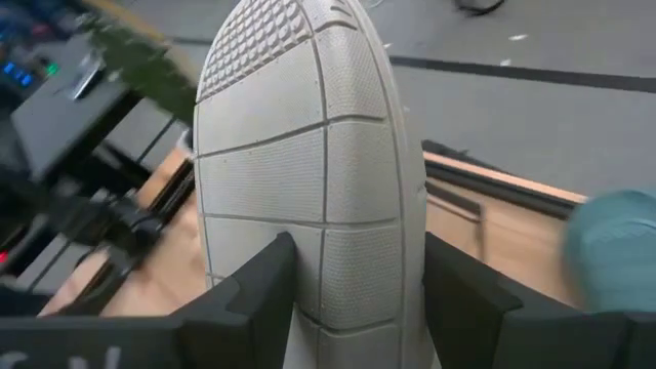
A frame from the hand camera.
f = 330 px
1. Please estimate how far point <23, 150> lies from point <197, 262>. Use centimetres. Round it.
78 centimetres.
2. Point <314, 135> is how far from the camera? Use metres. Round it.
0.09 metres.
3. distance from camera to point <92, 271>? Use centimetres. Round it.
77 centimetres.
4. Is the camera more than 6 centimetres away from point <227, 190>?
Yep.
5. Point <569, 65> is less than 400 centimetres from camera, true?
Yep.
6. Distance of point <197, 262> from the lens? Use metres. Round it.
0.65 metres.
